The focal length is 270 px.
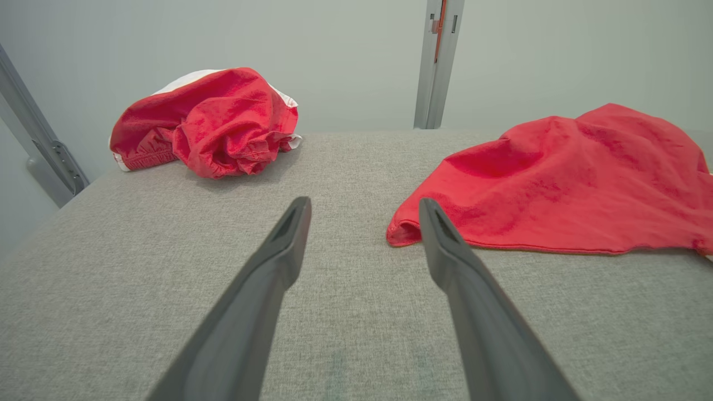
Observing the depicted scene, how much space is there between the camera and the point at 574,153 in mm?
251

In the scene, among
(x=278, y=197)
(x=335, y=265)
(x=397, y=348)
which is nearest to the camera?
(x=397, y=348)

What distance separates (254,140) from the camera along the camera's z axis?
0.260 m

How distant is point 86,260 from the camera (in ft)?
0.705

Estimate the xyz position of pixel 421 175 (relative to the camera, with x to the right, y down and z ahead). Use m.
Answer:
(0.070, -0.016, 0.294)

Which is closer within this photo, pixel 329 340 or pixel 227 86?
pixel 329 340

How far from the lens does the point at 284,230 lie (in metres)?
0.089

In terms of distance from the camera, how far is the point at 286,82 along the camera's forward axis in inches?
25.48

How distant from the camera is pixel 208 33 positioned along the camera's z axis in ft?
1.899

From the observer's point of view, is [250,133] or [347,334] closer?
[347,334]

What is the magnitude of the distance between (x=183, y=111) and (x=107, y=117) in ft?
1.866

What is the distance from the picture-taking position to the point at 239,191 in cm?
27.9

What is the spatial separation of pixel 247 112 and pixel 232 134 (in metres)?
0.035

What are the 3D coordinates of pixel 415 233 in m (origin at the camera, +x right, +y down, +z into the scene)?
(0.047, 0.034, 0.218)

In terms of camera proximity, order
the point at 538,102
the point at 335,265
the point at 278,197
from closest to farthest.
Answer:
the point at 335,265
the point at 278,197
the point at 538,102

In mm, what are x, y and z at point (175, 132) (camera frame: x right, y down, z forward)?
(-193, -62, 287)

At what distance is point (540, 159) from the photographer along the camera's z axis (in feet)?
0.861

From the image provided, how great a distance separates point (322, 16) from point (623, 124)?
552mm

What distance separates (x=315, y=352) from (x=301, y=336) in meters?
0.013

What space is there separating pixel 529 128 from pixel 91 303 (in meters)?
0.409

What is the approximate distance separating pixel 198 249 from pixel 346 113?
0.547 meters

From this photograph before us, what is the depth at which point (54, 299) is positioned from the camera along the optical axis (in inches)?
7.34

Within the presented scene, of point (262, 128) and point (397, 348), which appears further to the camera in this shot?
point (262, 128)
